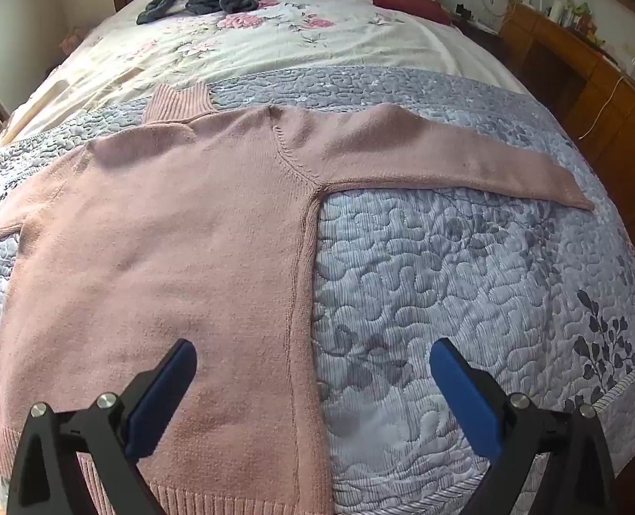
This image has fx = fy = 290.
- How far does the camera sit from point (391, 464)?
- Its depth is about 6.8 in.
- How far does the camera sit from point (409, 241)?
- Its depth is about 10.4 in.
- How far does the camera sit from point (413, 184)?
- Its depth is about 11.6 in.
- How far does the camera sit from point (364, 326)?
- Its depth is about 9.0 in.
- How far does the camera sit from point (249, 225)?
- Its depth is about 11.1 in.
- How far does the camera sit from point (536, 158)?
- Its depth is about 13.4 in.
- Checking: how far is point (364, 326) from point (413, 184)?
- Just about 6.6 in.
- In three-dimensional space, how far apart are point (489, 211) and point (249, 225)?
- Around 10.7 in.
